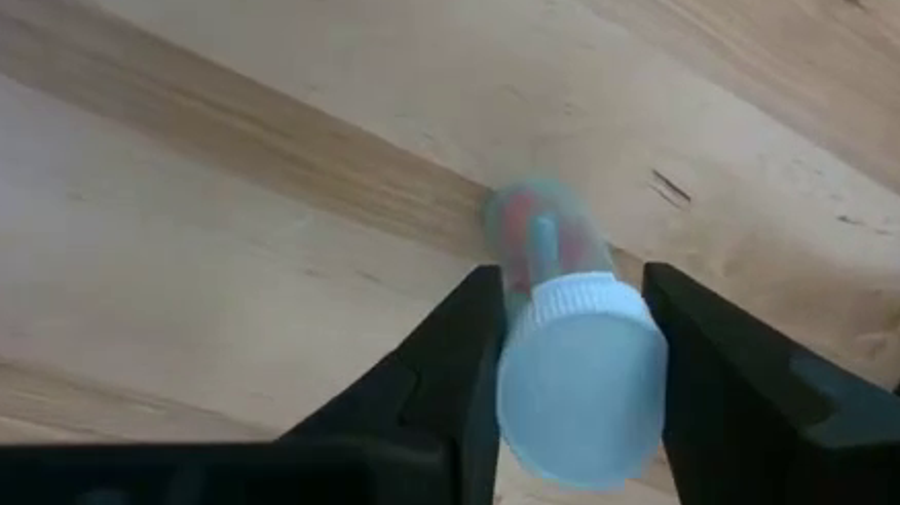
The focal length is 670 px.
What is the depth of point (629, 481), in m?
0.178
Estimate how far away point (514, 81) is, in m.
0.142
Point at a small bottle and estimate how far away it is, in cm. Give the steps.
Location: (582, 364)
Opposite edges: (509, 338), (659, 328)
Size in pixels = √((659 - 509)² + (338 - 328)²) = 150 px
Real size ≈ 2.0 cm
Depth = focal length × real size / size in pixels = 670 × 2.0 / 150 = 8.9 cm
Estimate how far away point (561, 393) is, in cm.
8.9
